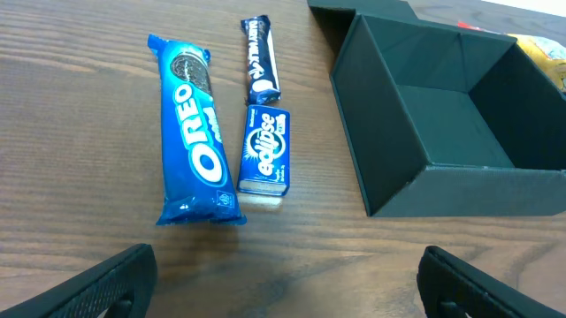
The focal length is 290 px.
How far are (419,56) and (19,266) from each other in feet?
1.29

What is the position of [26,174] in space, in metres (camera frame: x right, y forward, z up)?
(-0.182, 0.200, -0.011)

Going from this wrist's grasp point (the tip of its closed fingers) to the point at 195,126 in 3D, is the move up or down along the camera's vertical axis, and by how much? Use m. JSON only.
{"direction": "up", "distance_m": 0.057}

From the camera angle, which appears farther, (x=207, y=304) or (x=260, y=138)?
(x=260, y=138)

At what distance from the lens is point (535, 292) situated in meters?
0.23

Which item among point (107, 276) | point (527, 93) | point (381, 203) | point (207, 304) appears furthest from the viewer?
point (527, 93)

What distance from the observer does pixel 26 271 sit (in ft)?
0.55

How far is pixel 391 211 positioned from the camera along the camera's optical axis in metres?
0.23

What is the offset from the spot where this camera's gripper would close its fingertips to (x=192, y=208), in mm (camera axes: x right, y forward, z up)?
(-56, 81, 4)

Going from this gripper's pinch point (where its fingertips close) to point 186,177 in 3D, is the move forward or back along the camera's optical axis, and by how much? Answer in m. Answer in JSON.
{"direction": "forward", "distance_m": 0.091}

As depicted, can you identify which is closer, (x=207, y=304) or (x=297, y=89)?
(x=207, y=304)

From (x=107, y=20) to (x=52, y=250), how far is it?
0.26 meters

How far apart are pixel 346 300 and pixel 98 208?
0.602ft

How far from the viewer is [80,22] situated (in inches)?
11.90

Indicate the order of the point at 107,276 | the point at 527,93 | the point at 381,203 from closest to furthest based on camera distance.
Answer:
the point at 107,276 → the point at 381,203 → the point at 527,93

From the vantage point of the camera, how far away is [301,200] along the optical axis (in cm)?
23.7

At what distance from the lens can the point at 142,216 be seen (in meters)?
0.20

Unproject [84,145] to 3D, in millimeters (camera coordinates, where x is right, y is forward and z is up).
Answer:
(-157, 222, 11)

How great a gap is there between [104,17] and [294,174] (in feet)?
0.91

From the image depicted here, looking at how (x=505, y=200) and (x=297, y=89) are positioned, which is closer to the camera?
(x=505, y=200)

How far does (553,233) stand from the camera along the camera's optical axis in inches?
10.85

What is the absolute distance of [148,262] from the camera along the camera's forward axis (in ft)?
0.30

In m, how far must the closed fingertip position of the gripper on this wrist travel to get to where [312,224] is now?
0.13

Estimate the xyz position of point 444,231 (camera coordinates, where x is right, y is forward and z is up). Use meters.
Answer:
(0.139, 0.250, -0.063)

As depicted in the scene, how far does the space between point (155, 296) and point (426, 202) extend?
0.20 meters

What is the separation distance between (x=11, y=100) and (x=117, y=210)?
0.14 metres

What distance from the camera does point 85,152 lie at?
0.717ft
